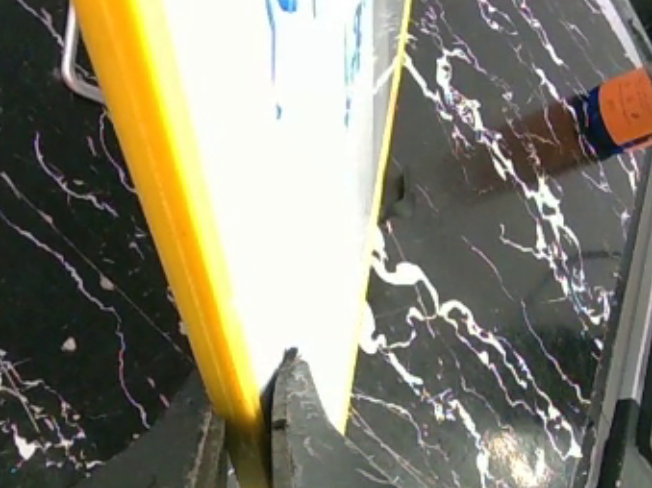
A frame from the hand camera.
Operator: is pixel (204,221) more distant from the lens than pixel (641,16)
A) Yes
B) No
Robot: B)
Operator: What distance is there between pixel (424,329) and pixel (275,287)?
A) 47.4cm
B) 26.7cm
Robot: B)
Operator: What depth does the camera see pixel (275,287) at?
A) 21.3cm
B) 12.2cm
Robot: B)
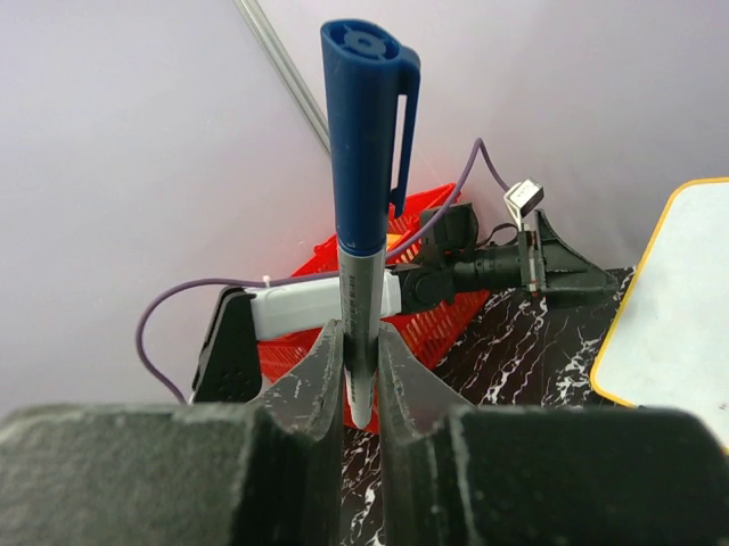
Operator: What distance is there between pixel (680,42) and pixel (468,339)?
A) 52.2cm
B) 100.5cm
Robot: A)
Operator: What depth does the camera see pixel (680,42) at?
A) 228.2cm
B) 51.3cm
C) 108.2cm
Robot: B)
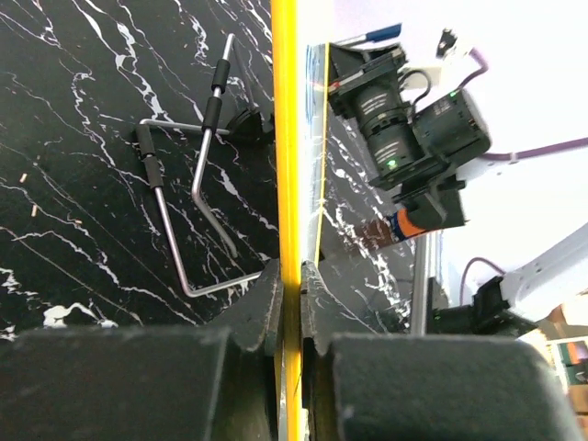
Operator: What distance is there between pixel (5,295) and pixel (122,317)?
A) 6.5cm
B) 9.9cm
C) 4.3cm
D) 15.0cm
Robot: A)
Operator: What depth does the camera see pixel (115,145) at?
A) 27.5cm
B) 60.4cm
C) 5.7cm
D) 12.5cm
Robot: A)
